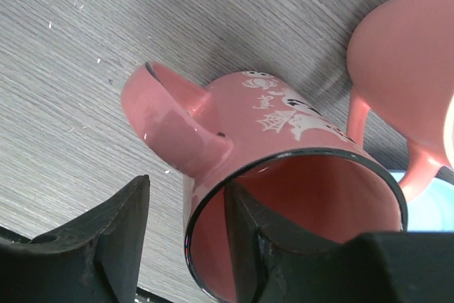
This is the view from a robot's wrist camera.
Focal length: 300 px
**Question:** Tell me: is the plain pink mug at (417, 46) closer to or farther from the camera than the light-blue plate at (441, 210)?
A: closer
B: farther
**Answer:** A

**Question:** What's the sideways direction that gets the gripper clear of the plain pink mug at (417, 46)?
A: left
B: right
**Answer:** A

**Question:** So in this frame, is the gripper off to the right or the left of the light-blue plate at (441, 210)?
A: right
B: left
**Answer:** B

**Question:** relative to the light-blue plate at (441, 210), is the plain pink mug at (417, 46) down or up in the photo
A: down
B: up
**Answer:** B

